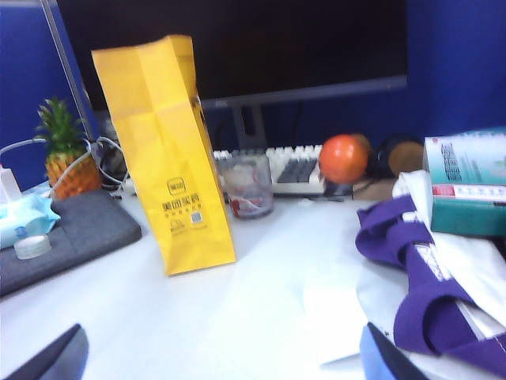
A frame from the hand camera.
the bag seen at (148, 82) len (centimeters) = 27.5
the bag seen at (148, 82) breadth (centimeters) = 9.9
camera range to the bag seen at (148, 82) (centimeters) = 38.9
